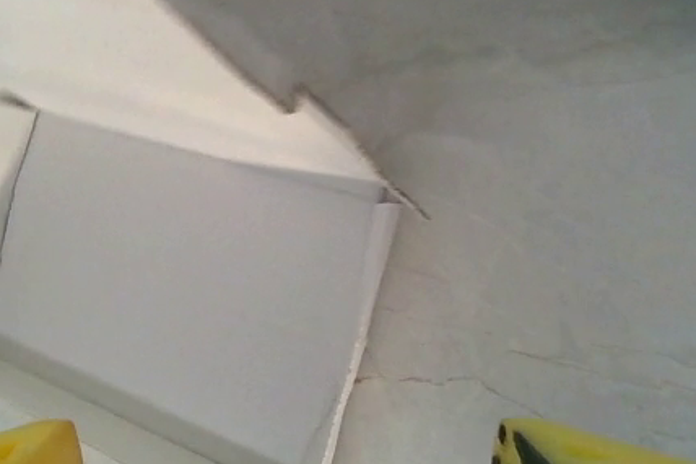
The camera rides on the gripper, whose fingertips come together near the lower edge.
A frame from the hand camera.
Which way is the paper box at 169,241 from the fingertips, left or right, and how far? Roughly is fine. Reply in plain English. The sideways correction needed to align the end effector with the paper box at 169,241 is 0.05 m left.
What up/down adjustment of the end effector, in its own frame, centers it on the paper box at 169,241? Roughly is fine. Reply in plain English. The up/down move of the end effector in its own frame that lines it up with the paper box at 169,241 is 0.07 m down.
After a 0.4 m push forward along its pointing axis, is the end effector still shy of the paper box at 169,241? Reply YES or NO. NO
